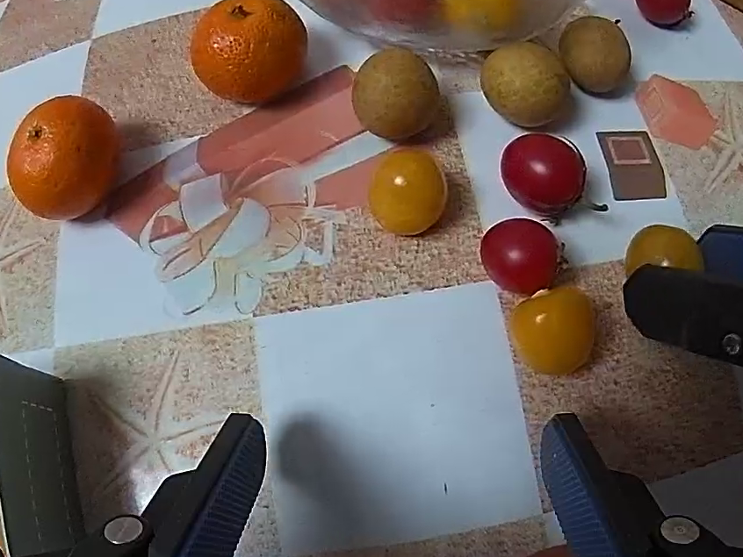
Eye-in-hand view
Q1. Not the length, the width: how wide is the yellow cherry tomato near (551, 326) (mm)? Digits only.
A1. 21

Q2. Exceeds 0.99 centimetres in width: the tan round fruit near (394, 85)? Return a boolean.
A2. true

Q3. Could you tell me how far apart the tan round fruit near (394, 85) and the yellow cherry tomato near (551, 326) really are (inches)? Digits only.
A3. 3

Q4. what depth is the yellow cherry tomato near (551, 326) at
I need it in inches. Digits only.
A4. 5

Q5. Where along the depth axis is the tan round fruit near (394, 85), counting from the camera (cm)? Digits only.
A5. 14

